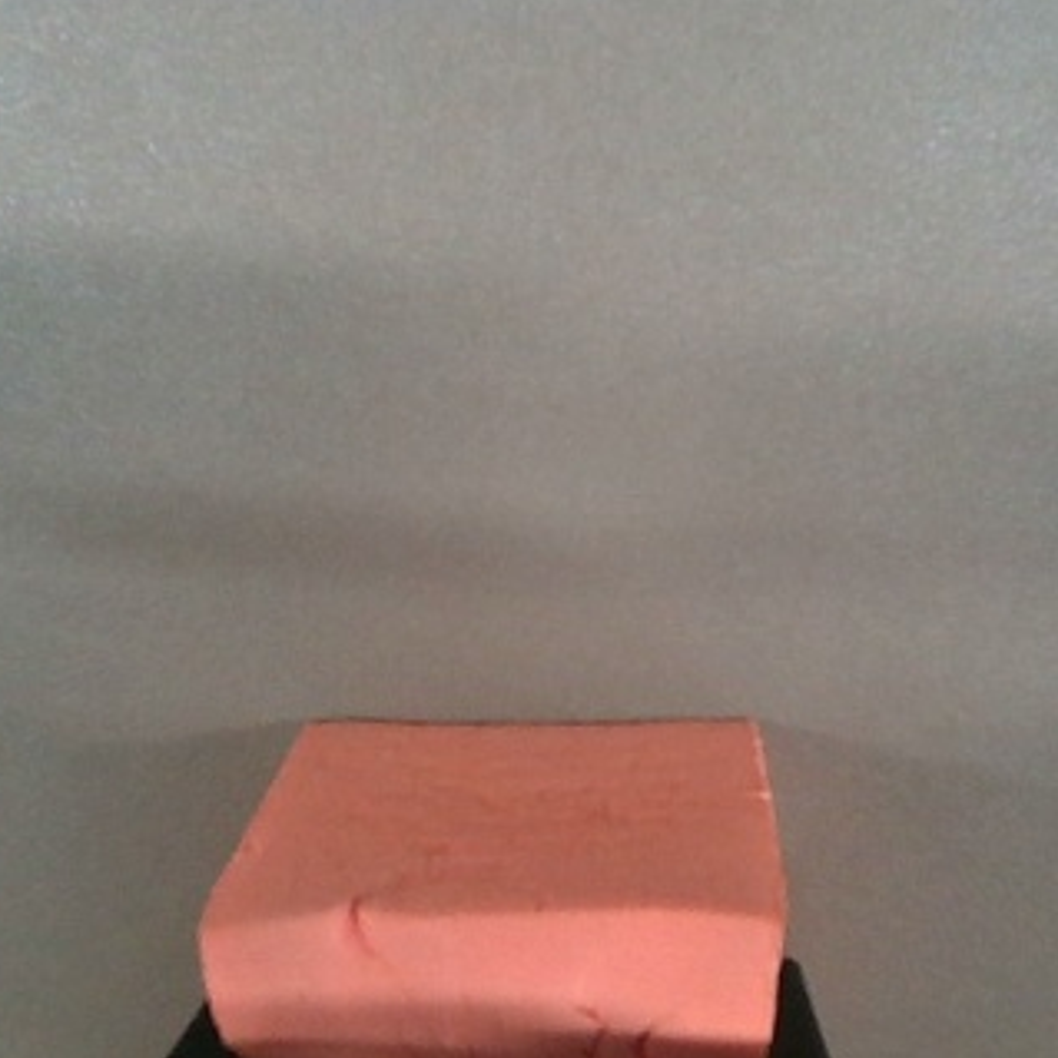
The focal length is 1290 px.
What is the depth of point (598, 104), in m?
0.157
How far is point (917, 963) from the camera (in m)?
0.184
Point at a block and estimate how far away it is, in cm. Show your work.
Position in the image: (495, 946)
Edge pixels: (227, 1041), (767, 1041)
Apparent size = 767 - 227 = 540 px
Actual size ~ 5.6 cm
Distance = focal length * actual size / apparent size = 1290 * 5.6 / 540 = 13.4 cm
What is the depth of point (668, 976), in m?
0.131
